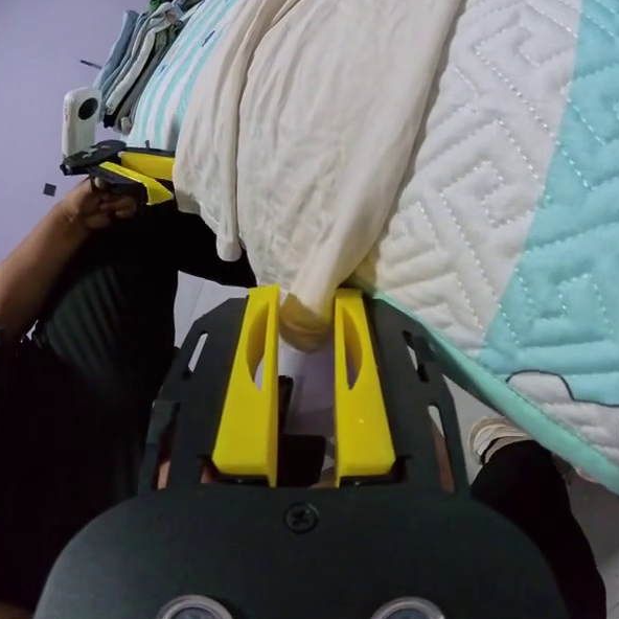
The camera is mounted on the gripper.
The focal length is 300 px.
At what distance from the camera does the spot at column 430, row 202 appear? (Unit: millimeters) around 102 millimeters
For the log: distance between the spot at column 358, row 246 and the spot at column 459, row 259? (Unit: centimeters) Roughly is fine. around 4 centimeters
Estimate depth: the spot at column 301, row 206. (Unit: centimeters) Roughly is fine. around 16 centimeters
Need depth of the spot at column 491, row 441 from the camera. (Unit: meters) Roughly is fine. around 0.44 meters
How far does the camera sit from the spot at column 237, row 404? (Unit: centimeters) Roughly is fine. around 7 centimeters
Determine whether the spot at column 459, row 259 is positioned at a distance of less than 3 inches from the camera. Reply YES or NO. NO
